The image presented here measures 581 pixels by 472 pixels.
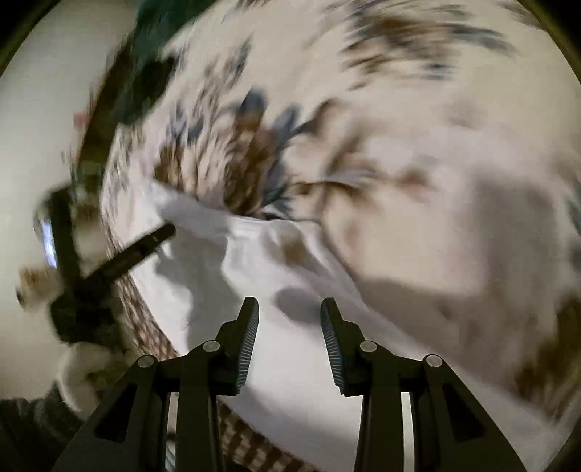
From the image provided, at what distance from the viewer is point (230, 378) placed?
6.5 cm

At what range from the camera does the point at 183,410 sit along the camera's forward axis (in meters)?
0.045

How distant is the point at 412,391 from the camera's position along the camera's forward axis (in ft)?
0.204

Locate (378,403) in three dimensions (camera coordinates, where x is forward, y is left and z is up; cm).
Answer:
(4.9, -2.6, -4.6)

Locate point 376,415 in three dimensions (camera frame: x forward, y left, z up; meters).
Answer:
(0.045, -0.024, -0.047)

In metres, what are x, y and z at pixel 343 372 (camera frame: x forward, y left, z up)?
(0.068, -0.020, -0.045)

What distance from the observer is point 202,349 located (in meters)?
0.073

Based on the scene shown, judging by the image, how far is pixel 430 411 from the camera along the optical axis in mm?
43

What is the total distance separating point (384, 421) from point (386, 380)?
1.7 centimetres

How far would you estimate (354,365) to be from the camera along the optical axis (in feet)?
0.230

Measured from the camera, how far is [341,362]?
73mm

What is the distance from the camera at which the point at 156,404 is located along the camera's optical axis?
0.049 meters

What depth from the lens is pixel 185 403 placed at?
0.155ft
